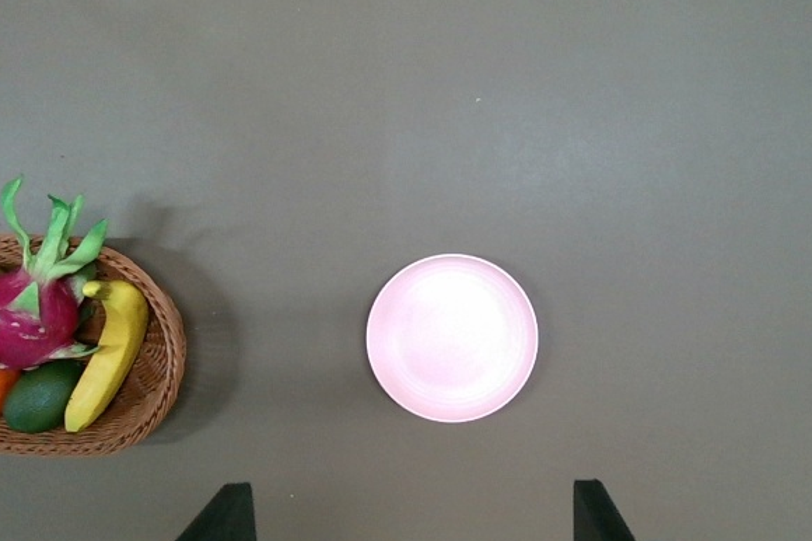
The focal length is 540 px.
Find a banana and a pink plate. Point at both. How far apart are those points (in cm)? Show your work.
Banana: at (109, 355), depth: about 59.8 cm
Pink plate: at (454, 338), depth: about 63.3 cm
Offset across the image: about 38.4 cm
Depth offset = 63.3 - 59.8 = 3.5 cm
Straight-line distance = sqrt(offset across the image^2 + depth offset^2) = sqrt(38.4^2 + 3.5^2) = 38.6 cm
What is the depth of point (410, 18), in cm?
59.5
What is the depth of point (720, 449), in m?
0.66
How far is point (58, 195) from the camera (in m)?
0.62
